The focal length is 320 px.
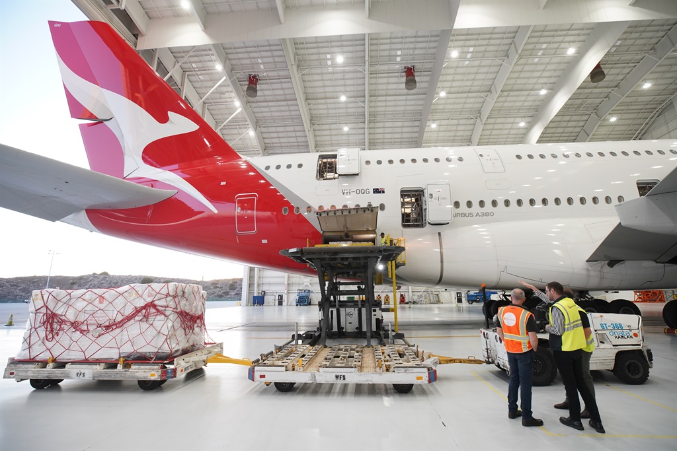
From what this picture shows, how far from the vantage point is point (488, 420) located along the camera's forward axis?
133 inches

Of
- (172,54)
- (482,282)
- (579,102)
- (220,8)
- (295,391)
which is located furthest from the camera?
(579,102)

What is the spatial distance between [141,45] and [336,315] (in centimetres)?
1475

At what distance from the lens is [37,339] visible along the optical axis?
4746mm

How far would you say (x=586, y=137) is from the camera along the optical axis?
2225 centimetres

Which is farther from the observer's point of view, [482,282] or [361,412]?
[482,282]

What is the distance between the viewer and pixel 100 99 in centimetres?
927

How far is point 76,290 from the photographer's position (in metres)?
4.95

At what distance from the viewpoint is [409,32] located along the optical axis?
15609 mm

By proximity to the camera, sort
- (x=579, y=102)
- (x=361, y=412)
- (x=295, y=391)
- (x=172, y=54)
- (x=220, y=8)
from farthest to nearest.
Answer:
(x=579, y=102) → (x=172, y=54) → (x=220, y=8) → (x=295, y=391) → (x=361, y=412)

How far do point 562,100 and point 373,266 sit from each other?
1821 cm

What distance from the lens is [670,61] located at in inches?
695

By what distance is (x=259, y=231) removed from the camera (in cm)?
888

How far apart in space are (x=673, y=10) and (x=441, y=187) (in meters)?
14.3

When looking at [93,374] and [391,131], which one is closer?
[93,374]

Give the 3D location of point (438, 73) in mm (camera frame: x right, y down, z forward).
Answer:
(5106, -7751, 16438)

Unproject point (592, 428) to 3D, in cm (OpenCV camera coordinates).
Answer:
(251, 200, 318)

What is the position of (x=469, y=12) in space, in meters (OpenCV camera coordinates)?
(5.34, -8.71, 13.19)

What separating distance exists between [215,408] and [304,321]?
10.1m

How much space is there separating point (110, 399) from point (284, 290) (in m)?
27.9

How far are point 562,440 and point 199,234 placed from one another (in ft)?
28.0

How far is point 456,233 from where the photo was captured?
8.73 m

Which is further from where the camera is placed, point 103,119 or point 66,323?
point 103,119
